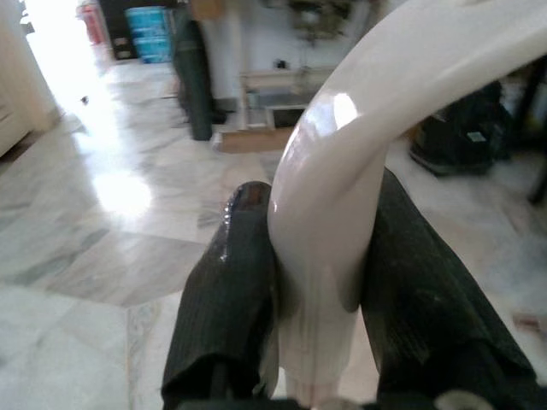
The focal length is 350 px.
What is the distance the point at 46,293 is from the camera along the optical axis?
3.342 ft

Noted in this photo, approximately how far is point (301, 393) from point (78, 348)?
38.54 inches

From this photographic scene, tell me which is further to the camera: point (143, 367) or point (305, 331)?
point (143, 367)

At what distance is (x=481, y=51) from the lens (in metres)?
0.071

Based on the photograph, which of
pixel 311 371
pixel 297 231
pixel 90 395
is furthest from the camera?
pixel 90 395

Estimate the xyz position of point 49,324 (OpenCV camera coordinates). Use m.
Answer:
(-0.609, 0.338, 0.935)

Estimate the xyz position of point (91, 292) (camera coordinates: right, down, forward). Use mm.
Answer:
(-535, 274, 1015)

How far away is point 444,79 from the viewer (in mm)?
77

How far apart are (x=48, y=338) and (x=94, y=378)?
0.193 m

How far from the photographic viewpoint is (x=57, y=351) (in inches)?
34.31

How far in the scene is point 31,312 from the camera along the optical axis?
967 mm

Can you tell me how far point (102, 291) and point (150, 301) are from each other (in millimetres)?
161

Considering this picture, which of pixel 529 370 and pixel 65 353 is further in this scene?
pixel 65 353

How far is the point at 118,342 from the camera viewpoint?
34.82 inches

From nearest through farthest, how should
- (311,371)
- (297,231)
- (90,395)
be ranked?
(297,231), (311,371), (90,395)

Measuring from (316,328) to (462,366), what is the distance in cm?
3.5

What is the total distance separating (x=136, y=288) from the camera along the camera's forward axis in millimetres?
1023

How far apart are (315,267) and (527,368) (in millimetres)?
60

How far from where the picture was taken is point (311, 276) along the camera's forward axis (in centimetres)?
6.8

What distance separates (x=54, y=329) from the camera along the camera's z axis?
92.0cm

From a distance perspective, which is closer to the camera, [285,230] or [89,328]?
[285,230]

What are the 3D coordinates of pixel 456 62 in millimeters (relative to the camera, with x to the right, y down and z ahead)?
(39, -29, 74)

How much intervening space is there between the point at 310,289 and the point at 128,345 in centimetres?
96.1
